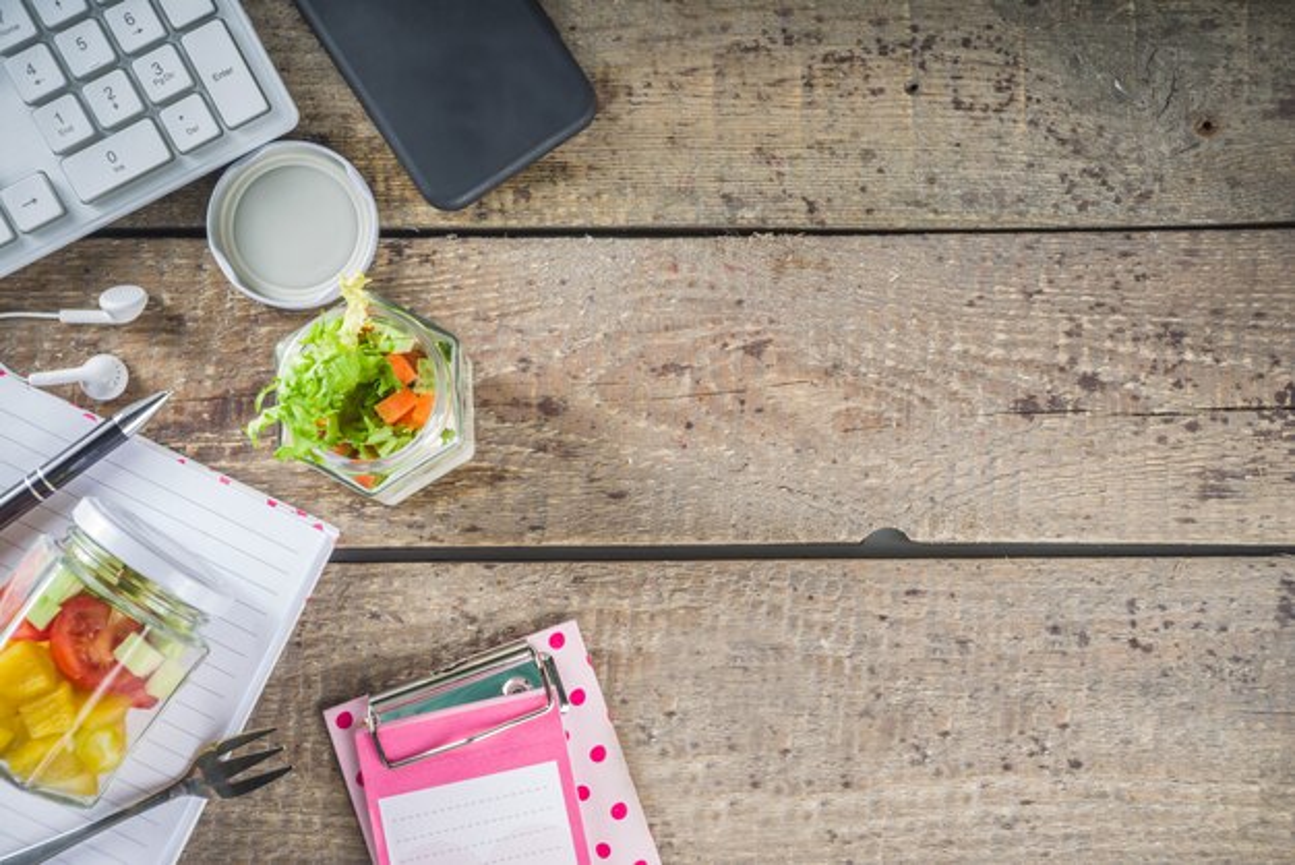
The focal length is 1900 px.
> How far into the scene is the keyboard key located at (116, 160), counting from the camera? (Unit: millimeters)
About 626 mm from the camera.
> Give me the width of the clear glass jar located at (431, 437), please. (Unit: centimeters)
6.4 cm, roughly.
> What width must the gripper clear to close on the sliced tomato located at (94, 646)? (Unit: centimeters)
It measures about 2.9 cm.
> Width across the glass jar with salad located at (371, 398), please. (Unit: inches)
Close to 2.8 in.
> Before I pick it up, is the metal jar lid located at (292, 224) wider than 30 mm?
Yes.
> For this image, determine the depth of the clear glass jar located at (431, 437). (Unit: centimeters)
Somewhere near 62.6 cm.
